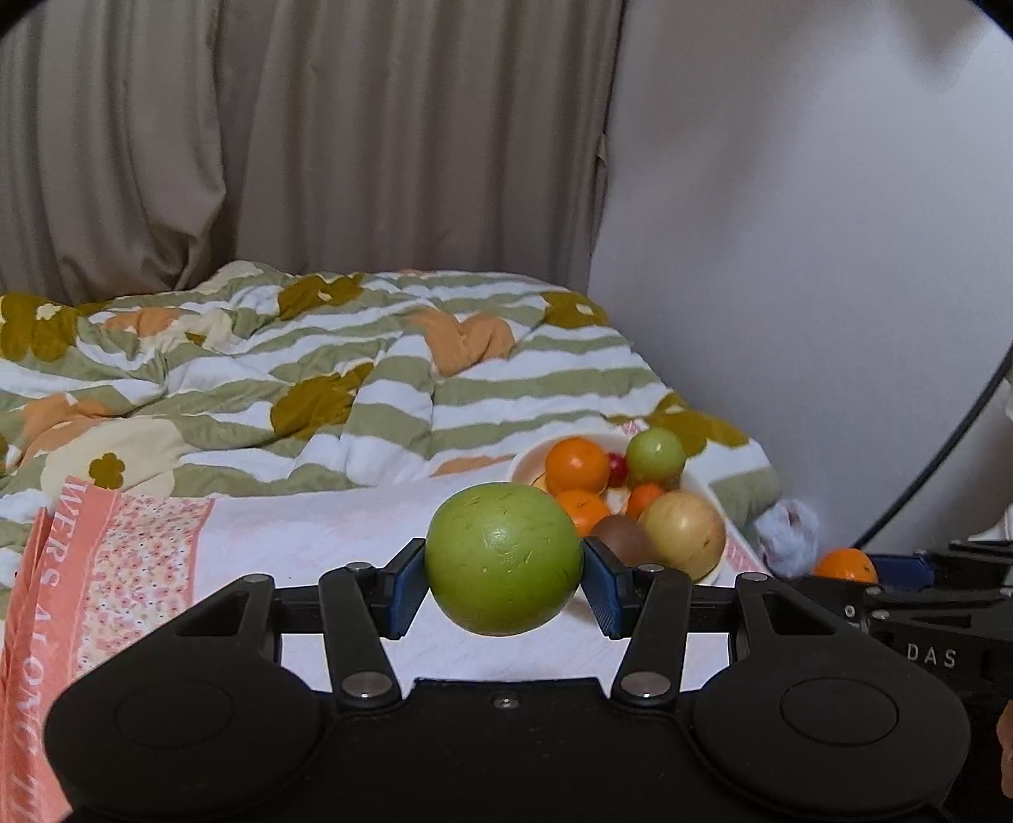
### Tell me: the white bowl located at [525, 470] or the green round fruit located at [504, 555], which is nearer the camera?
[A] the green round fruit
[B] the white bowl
[A] the green round fruit

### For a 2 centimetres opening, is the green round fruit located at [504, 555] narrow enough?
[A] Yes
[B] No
[B] No

